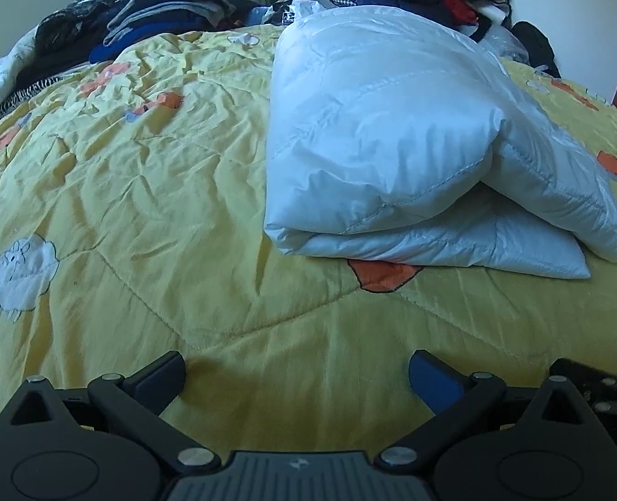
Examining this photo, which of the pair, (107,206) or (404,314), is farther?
(107,206)

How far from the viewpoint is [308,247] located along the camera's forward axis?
0.176 meters

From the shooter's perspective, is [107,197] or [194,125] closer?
[107,197]

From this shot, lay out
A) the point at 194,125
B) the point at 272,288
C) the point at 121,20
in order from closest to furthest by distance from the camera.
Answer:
the point at 272,288
the point at 194,125
the point at 121,20

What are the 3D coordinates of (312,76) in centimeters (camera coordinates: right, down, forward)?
(0.3, -10.2, 18.5)

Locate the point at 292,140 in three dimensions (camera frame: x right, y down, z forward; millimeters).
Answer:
(-8, -56, 171)

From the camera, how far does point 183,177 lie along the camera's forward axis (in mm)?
241

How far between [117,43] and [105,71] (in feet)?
0.755

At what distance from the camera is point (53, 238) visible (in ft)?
0.633

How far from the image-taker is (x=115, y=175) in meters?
0.244

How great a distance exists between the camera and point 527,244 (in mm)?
178

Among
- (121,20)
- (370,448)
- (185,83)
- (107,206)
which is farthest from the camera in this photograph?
(121,20)

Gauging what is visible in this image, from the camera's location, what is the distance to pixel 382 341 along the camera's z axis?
0.158 metres

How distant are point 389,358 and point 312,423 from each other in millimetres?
47

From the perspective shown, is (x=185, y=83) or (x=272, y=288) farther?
(x=185, y=83)

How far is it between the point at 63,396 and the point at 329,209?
0.426ft

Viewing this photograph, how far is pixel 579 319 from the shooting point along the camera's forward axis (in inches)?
6.58

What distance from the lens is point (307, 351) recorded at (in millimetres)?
154

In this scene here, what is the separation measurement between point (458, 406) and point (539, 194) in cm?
11.6

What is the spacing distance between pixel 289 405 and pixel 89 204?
7.93 inches

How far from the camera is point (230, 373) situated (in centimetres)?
14.4

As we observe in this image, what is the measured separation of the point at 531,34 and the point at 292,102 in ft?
6.970

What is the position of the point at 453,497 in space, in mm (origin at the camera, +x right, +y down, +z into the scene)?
(25, 41, 44)
